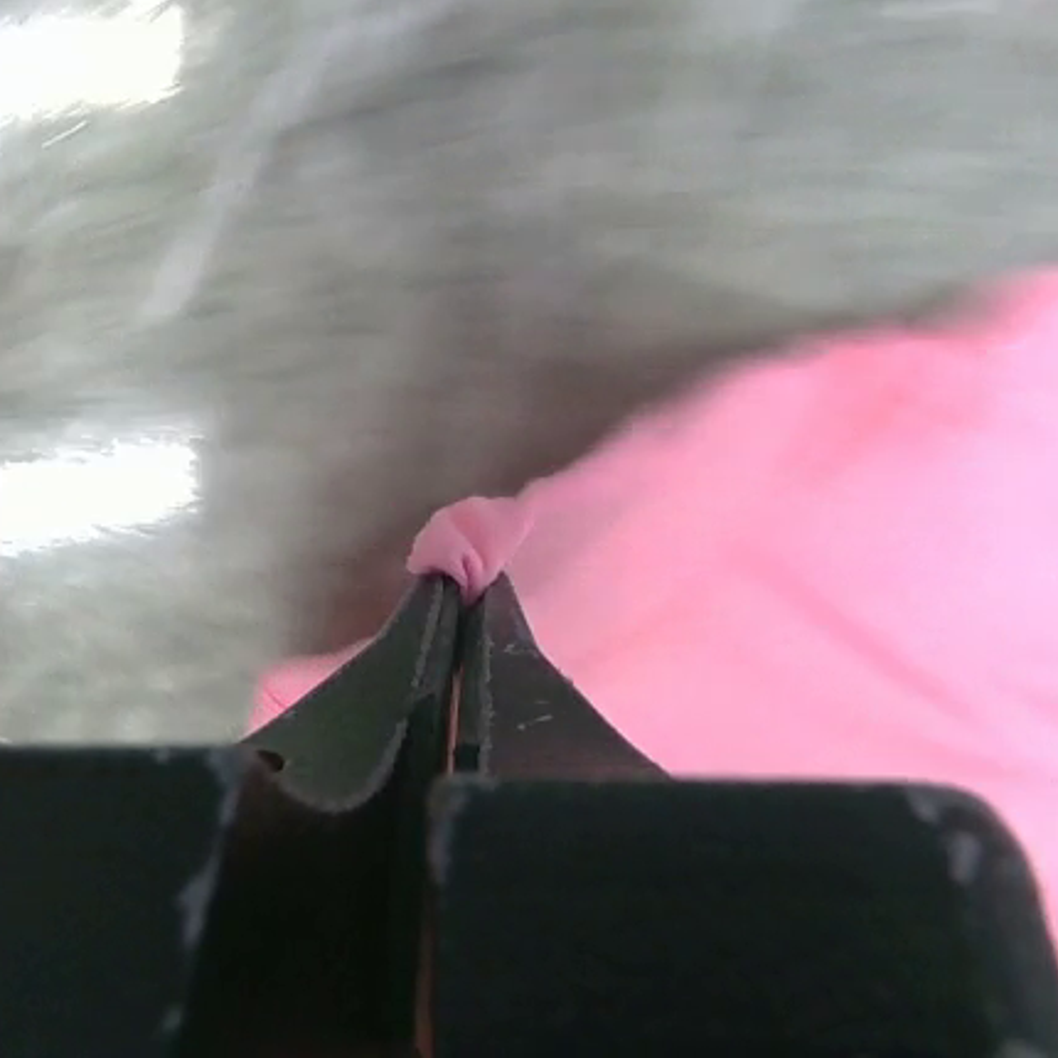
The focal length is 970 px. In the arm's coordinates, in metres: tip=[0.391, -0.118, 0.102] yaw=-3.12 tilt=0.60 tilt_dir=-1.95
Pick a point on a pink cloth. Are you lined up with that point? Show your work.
Pink cloth: pixel (987, 554)
Going straight down, the gripper lands at: (389, 422)
Offset right in the image ~ 0.179 m
Offset up in the image ~ -0.051 m
Image right, in the arm's axes = (cos(yaw), sin(yaw)) = (cos(-3.12), sin(-3.12)) = (-1.000, -0.022)
Image up, in the arm's axes = (-sin(yaw), cos(yaw)) = (0.022, -1.000)
Move = offset right * image right + offset up * image up = 0.179 * (-1.000, -0.022) + (-0.051) * (0.022, -1.000) = (-0.180, 0.047) m
New position = tip + move = (0.391, -0.118) + (-0.180, 0.047) = (0.211, -0.071) m
Distance to move = sqrt((-0.180)**2 + 0.047**2) = 0.186 m
Lined up (within 0.02 m)? 0.186 >= 0.02, so no
